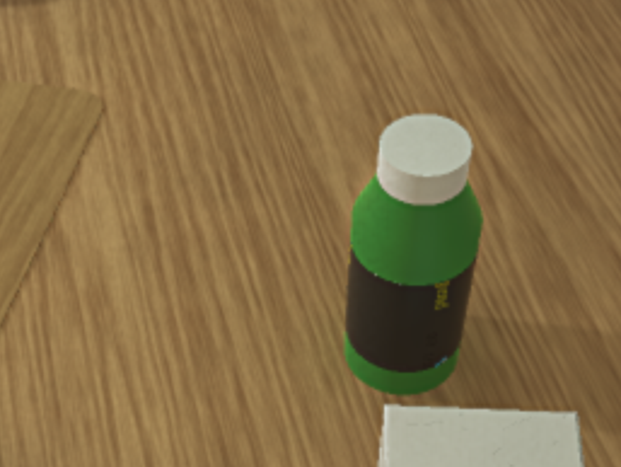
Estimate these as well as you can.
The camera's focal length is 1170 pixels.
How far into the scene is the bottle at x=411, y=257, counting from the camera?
Close to 0.41 m.
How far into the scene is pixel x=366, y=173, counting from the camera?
Close to 0.55 m.
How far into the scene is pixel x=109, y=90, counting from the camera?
Close to 0.59 m.
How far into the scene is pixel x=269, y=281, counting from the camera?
Close to 0.51 m.
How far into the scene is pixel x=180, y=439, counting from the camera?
Close to 0.45 m.
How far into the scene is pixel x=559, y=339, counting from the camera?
Close to 0.49 m.
